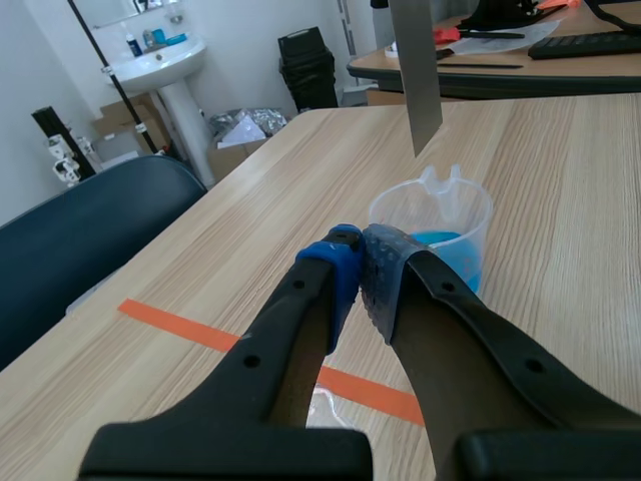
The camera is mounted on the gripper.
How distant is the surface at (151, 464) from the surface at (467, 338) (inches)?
2.1

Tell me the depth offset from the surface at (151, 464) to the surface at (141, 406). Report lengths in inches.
11.6

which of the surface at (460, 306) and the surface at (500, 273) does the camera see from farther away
surface at (500, 273)

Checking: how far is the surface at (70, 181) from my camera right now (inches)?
62.4

